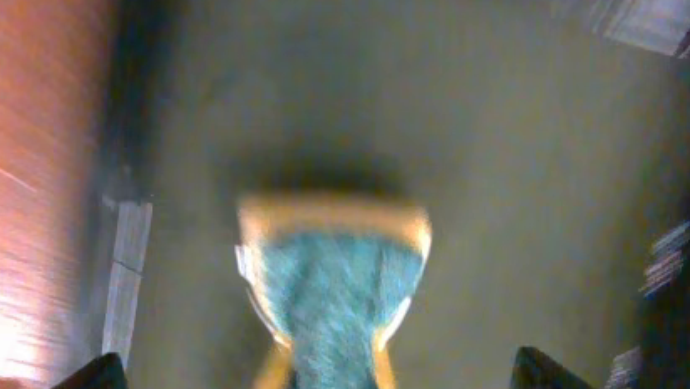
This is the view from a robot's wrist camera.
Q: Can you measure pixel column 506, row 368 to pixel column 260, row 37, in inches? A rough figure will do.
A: 5 inches
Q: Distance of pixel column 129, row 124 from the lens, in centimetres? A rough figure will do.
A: Somewhere near 15 centimetres.
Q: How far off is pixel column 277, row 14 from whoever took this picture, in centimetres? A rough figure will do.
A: About 15 centimetres.
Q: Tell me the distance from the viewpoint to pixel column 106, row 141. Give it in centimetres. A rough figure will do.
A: The camera is 15 centimetres from pixel column 106, row 141.
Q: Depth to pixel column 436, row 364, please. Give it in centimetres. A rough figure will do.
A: Close to 18 centimetres.
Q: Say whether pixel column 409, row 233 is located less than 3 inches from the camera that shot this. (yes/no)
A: No
